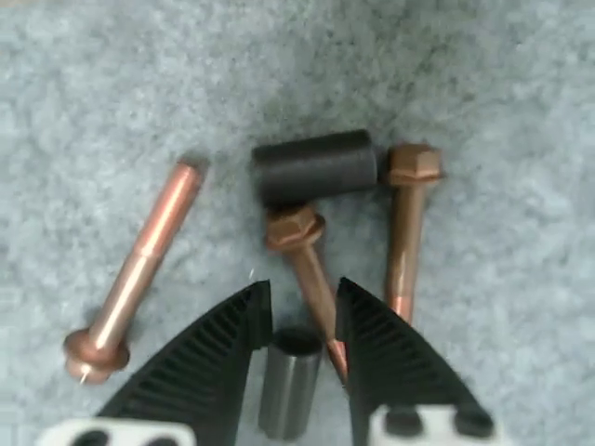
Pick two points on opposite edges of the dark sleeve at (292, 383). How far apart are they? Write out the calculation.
True size: about 1.7 cm
Edges: (264, 379), (315, 387)
Apparent size = sqrt((315 - 264)^2 + (387 - 379)^2) = 52 px
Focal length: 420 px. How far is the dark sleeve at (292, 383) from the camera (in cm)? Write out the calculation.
Distance = focal length * true size / apparent size = 420 * 1.7 / 52 = 13.7 cm
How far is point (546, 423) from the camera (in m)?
0.164
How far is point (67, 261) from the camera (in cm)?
13.8
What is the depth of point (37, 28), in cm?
11.3
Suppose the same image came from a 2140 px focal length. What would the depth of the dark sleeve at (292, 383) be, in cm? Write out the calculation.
Distance = focal length * true size / apparent size = 2140 * 1.7 / 52 = 70.0 cm
